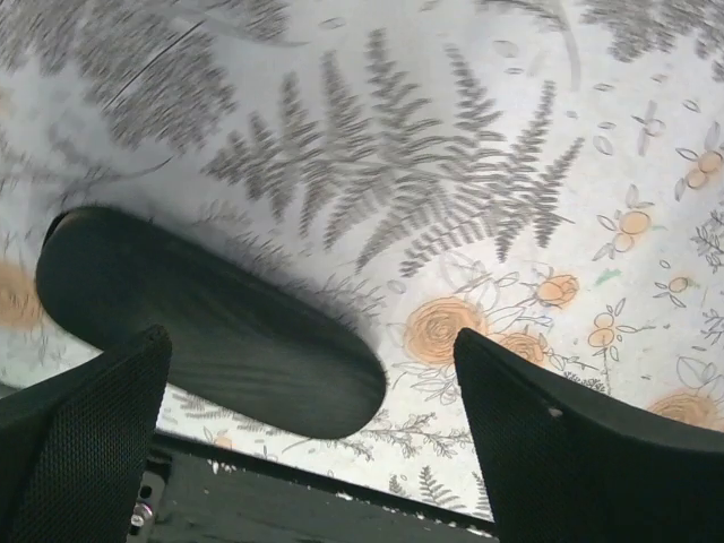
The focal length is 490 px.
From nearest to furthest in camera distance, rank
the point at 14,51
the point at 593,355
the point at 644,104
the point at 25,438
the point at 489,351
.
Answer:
the point at 25,438
the point at 489,351
the point at 14,51
the point at 644,104
the point at 593,355

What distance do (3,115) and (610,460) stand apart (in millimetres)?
233

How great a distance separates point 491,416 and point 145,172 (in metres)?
0.166

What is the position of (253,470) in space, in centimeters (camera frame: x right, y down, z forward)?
(-6.3, 11.5, 27.5)

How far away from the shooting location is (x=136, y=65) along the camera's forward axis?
18.3 cm

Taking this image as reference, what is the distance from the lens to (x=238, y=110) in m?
0.193

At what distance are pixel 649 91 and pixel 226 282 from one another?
0.188 m

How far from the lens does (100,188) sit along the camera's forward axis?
0.660 feet

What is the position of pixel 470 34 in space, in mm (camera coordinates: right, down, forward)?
(41, -90, 189)

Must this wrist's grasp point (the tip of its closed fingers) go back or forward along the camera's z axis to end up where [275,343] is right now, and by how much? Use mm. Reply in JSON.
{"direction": "forward", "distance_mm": 60}

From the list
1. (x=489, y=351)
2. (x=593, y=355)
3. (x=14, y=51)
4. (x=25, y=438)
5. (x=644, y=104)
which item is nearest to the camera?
(x=25, y=438)

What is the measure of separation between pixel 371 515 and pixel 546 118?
0.791ft

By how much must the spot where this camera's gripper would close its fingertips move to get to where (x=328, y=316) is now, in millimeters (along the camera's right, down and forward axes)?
(-1, 1, 84)

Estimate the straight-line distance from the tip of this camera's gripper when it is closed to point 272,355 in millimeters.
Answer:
68

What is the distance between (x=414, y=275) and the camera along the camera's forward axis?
0.231m

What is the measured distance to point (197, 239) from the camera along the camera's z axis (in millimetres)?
215

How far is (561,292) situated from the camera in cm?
24.1

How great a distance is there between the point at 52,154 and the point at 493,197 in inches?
7.47

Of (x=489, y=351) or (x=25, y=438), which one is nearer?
(x=25, y=438)

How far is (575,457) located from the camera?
8.5 centimetres

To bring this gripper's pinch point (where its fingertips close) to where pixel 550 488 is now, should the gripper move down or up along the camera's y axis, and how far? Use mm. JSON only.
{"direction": "down", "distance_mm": 20}

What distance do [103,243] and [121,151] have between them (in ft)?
0.133

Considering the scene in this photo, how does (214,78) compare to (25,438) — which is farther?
(214,78)

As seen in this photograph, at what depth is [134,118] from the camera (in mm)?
191

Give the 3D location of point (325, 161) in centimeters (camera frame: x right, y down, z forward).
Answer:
(-1.6, -4.6, 20.5)

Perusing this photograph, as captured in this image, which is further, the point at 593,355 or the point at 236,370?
the point at 593,355

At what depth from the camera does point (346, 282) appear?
230 mm
